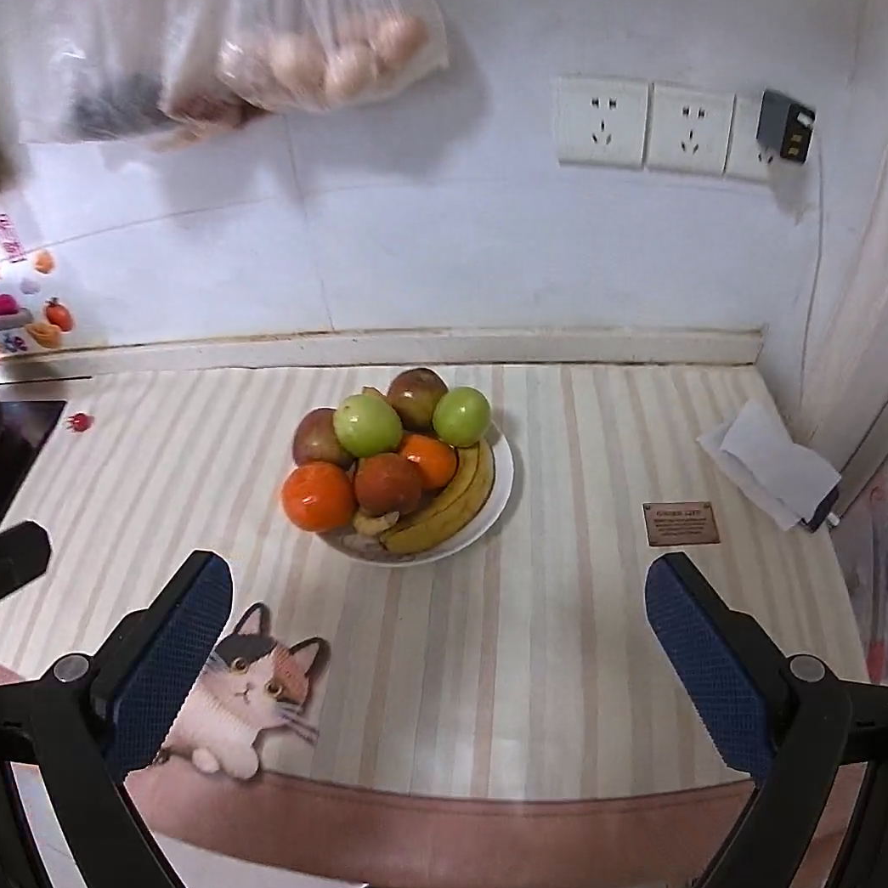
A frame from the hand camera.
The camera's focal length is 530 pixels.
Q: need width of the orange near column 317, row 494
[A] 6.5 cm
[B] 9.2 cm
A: A
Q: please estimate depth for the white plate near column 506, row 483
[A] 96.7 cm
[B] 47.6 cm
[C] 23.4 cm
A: B
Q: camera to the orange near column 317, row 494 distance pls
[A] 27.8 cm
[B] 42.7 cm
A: B
